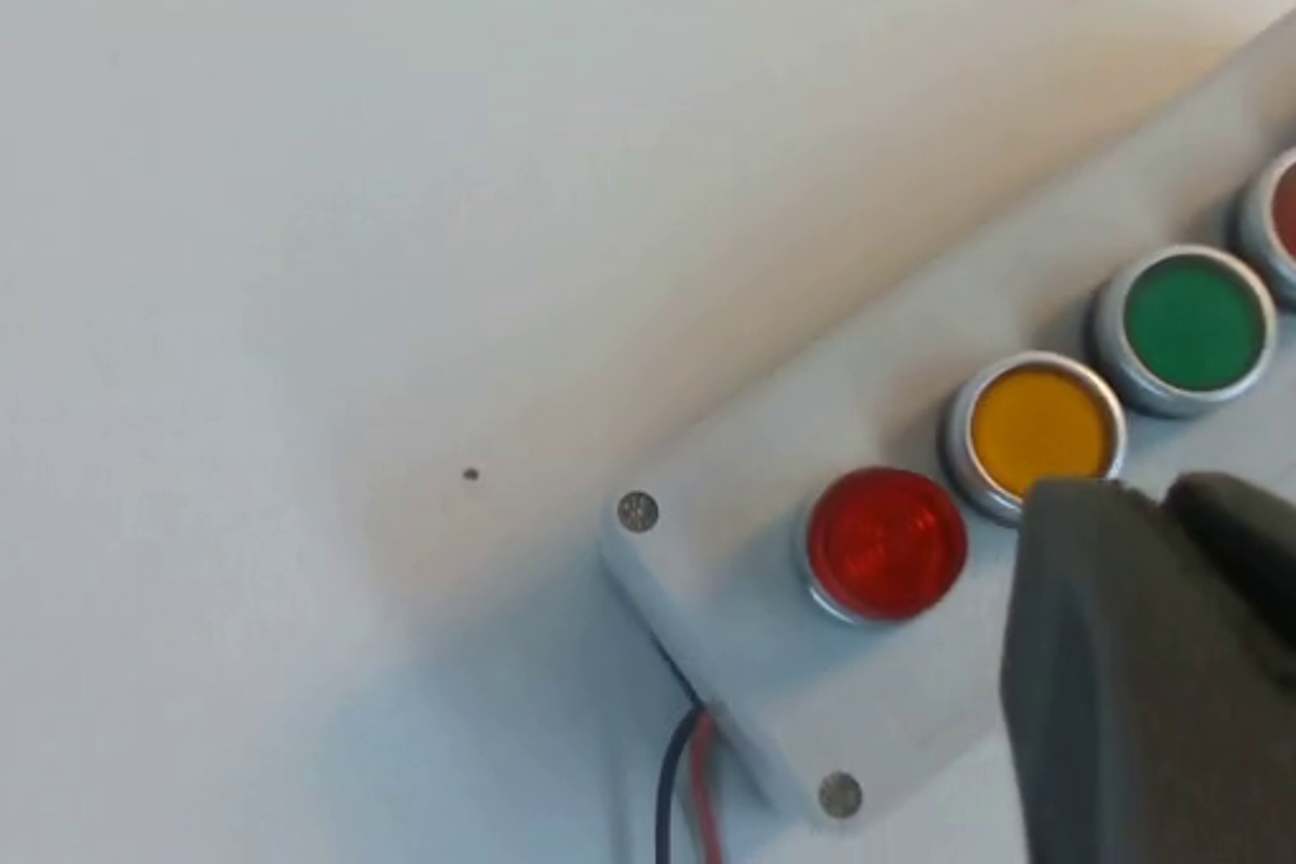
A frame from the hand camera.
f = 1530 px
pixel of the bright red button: x=888, y=540
